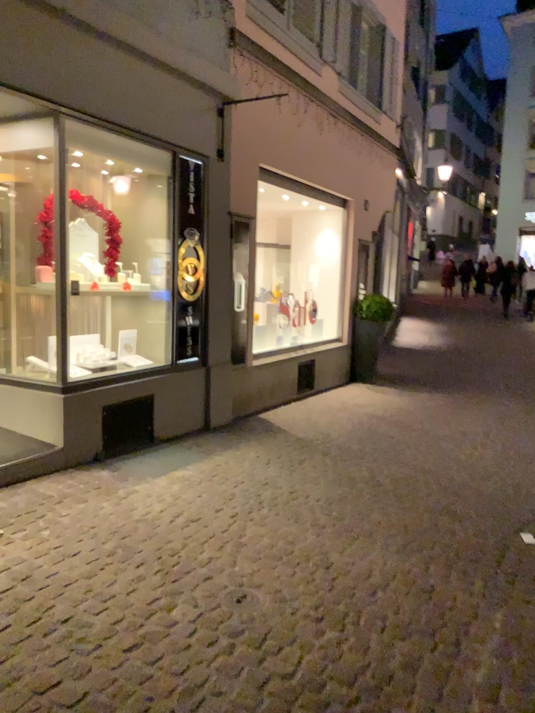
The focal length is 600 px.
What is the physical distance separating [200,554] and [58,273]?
2174 millimetres

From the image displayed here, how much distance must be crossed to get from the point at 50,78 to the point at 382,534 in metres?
3.47

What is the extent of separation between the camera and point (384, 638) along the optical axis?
7.86ft

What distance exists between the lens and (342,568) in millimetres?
2988

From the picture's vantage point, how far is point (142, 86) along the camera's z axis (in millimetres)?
4543

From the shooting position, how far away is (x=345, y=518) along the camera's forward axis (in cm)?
368

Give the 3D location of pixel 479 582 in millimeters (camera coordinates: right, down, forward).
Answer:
(1073, 1178, 3008)

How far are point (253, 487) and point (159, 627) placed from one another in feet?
5.82

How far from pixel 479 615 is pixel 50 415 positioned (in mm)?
2988

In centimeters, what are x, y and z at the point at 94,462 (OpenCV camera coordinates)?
(-124, 82, 431)

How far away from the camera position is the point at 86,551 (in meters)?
2.89

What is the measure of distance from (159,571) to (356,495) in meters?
1.74

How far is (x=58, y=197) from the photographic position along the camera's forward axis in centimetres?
398

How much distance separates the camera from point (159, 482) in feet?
13.1

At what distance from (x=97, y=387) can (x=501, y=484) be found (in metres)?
3.25

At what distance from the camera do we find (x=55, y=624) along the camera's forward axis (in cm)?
227

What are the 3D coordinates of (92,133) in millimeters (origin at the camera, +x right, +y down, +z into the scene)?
(-1215, -1498, 4156)

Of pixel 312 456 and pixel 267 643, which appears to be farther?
pixel 312 456

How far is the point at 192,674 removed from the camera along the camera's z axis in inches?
80.8
